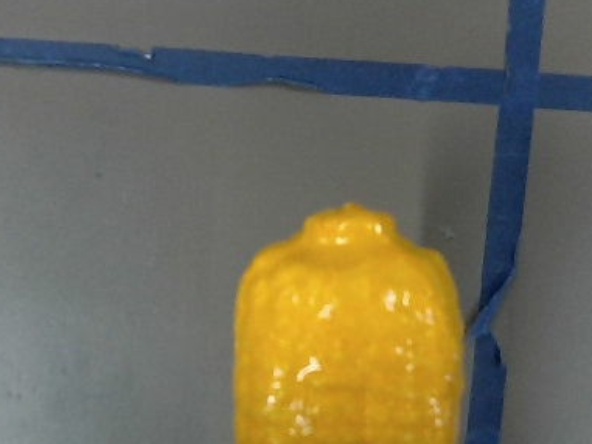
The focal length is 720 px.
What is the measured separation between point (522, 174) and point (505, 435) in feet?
0.251

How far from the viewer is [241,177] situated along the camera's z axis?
0.681ft

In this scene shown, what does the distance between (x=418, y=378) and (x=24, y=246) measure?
13.2 centimetres

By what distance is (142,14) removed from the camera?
20.5 cm

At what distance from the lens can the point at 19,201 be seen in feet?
0.692

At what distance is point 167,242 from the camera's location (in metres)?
0.210

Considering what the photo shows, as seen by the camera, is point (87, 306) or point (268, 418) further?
point (87, 306)

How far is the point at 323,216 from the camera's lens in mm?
148

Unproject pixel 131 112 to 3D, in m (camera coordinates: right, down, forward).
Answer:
(-0.047, -0.031, 0.208)

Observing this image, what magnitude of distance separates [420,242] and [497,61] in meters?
0.055

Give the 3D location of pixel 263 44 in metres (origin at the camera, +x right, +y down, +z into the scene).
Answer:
(-0.009, -0.050, 0.205)

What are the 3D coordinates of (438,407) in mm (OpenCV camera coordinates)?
(27, 35, 133)

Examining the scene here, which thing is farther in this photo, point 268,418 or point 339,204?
point 339,204

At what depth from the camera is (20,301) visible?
21.3cm

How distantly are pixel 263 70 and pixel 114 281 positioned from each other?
2.97 inches

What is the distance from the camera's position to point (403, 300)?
0.135 m

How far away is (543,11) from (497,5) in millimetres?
12

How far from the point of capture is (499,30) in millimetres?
201

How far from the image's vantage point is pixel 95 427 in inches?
8.46

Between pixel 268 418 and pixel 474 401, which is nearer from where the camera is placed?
pixel 268 418

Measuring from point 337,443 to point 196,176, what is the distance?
0.102 metres
